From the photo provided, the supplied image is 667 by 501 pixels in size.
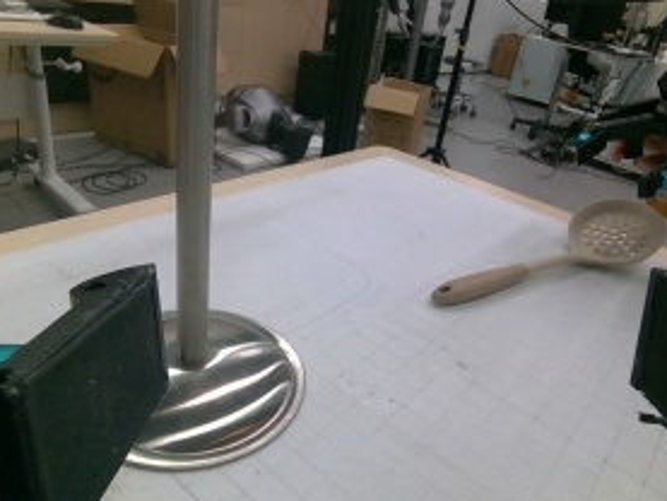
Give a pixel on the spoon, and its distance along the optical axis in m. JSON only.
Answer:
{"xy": [559, 256], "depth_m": 0.576}

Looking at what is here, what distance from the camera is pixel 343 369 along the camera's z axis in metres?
0.371

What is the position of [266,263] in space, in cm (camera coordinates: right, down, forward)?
(-6.2, 1.3, 48.9)

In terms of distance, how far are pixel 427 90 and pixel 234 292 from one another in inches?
110.07

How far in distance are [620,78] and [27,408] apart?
4.106m

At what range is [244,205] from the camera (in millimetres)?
594

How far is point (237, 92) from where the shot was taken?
8.911 feet

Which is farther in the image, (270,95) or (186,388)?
(270,95)

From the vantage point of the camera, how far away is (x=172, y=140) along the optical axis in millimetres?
2292

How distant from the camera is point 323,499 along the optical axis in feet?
0.907

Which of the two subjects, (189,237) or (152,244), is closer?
(189,237)

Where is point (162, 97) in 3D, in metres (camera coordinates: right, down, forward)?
(-0.709, -0.635, 2.203)

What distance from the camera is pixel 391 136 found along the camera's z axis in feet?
9.591

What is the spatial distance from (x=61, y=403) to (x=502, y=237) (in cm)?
60.7

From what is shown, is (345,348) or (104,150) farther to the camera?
(104,150)

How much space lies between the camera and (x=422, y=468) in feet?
0.994

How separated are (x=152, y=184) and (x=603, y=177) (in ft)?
9.067

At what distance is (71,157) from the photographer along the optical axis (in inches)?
90.66
